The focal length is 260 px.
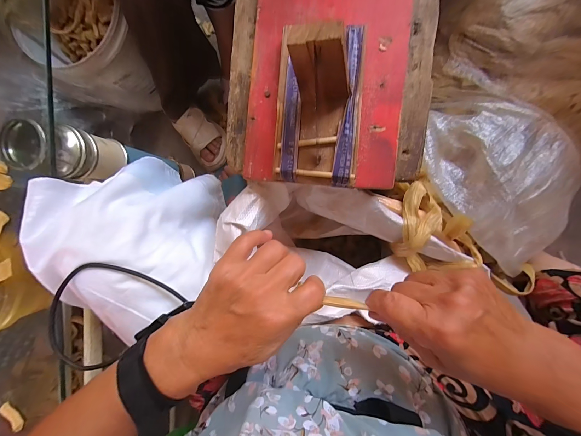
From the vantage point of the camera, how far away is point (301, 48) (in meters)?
0.205

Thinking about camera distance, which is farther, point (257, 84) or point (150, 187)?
point (150, 187)

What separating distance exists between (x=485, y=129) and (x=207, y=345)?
467 millimetres

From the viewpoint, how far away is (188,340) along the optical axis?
213mm

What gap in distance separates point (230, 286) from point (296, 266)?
58 millimetres

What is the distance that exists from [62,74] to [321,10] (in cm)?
58.2

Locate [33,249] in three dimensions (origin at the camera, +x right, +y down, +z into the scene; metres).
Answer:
(-0.283, 0.034, 0.287)

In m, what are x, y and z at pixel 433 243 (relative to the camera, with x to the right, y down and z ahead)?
(0.218, 0.039, 0.397)

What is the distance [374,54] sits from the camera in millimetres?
276

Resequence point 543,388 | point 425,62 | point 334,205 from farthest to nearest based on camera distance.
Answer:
point 334,205 > point 425,62 > point 543,388

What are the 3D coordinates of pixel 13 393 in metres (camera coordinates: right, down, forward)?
(-0.775, 0.491, 0.729)

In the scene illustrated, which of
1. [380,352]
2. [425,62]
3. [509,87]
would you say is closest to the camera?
[425,62]

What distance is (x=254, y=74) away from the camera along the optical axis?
0.299m

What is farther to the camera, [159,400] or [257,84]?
[257,84]

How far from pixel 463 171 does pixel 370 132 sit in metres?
0.233

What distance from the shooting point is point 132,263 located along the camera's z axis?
0.298 m

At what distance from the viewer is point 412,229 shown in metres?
0.383

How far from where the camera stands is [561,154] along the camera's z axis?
0.386 m

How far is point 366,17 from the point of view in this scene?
277 millimetres

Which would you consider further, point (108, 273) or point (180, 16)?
point (180, 16)

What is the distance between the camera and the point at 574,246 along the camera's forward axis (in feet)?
1.993

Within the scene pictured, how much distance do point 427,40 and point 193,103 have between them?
58.5 centimetres

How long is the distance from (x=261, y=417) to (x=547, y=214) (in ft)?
1.601
